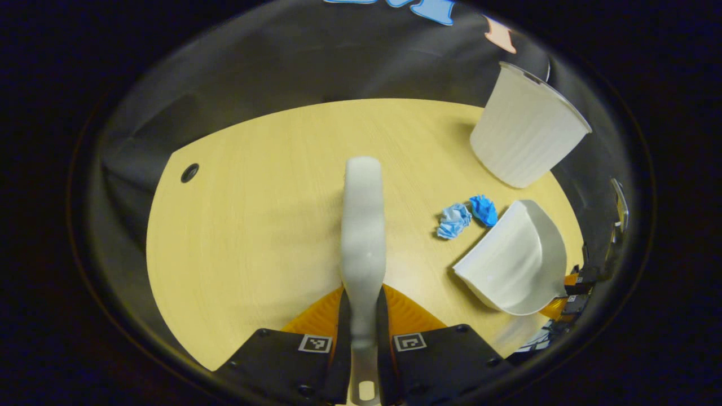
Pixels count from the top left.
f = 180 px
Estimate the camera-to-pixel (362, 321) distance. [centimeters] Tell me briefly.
The depth is 10.4 cm.

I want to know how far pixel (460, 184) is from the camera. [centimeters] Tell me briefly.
The camera is 27.4 cm from pixel (460, 184).

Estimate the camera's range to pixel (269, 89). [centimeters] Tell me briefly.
About 32.2 cm.

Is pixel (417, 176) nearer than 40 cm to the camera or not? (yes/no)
Yes

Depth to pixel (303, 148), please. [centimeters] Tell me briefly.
29.9 cm or so.

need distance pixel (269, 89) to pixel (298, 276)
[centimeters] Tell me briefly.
Best guess: 47.6 cm.

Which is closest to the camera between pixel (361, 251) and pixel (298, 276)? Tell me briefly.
Pixel (361, 251) is the nearer one.

